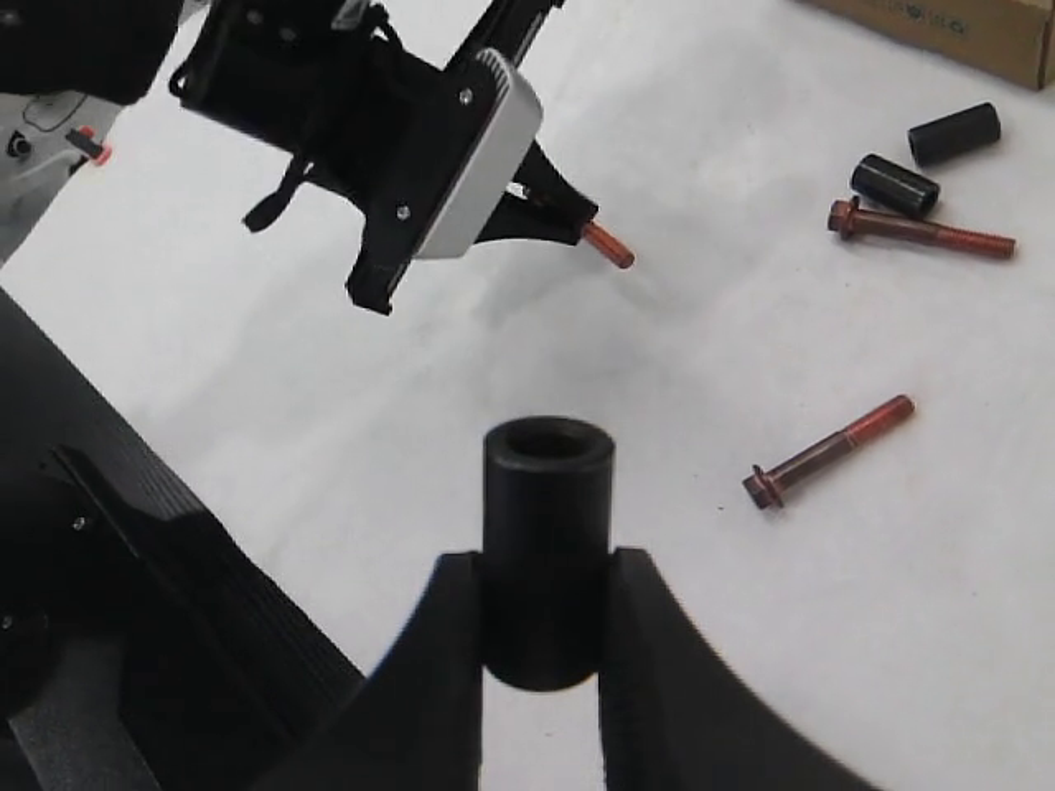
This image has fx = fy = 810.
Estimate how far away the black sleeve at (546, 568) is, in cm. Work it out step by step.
True size ~ 3.7 cm
Edge pixels: (545, 691), (549, 416)
Apparent size = sqrt((549 - 545)**2 + (691 - 416)**2) = 275 px
Depth = focal length * true size / apparent size = 810 * 3.7 / 275 = 10.9 cm
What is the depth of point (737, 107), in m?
0.431
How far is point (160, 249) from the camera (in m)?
0.603
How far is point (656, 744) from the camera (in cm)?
7.1
